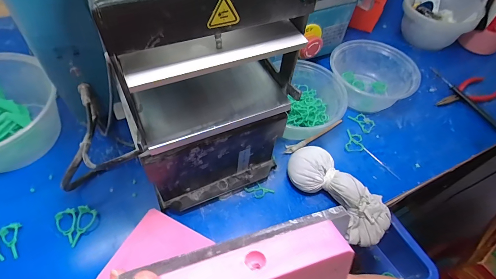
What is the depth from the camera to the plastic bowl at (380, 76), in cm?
47.6
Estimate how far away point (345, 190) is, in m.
0.34
